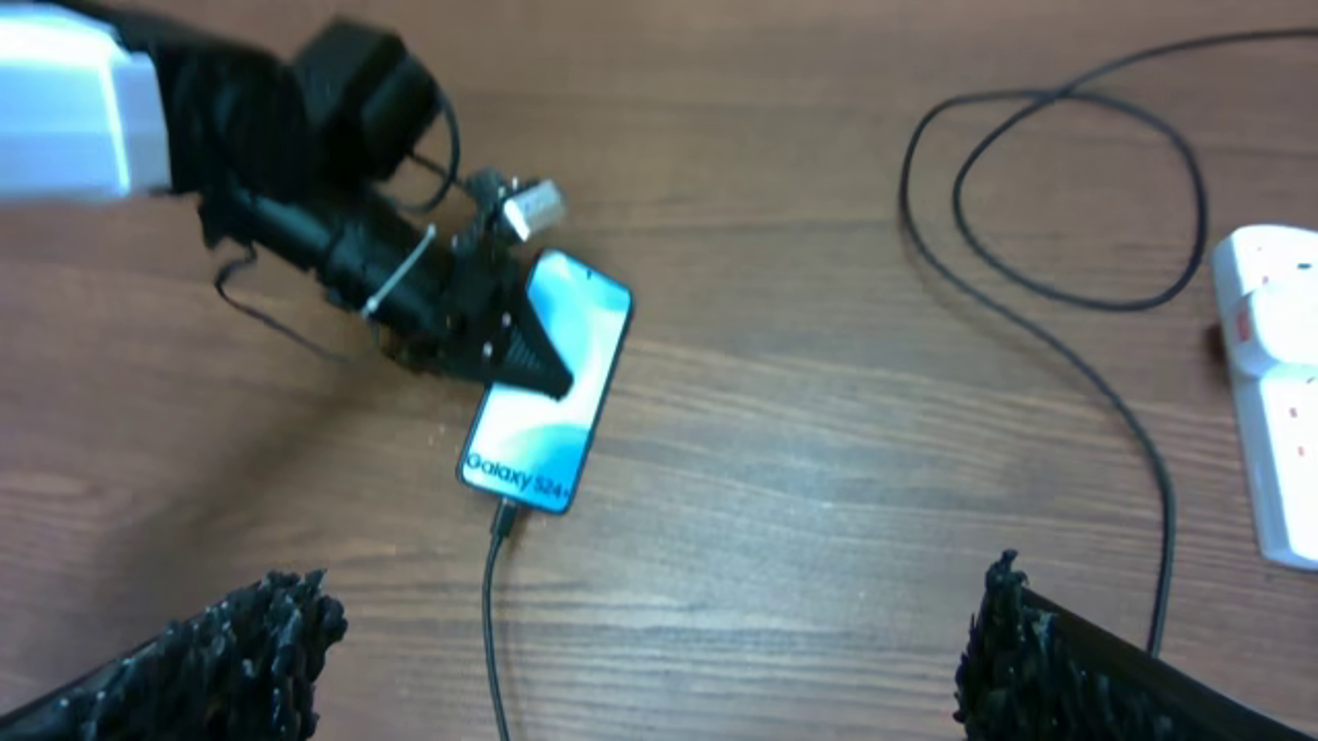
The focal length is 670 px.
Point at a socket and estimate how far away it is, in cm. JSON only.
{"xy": [1265, 258], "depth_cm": 40.7}
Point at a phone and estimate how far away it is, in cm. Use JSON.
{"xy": [532, 431], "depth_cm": 40.8}
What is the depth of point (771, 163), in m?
0.50
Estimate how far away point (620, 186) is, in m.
0.51
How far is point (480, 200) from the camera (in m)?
0.40
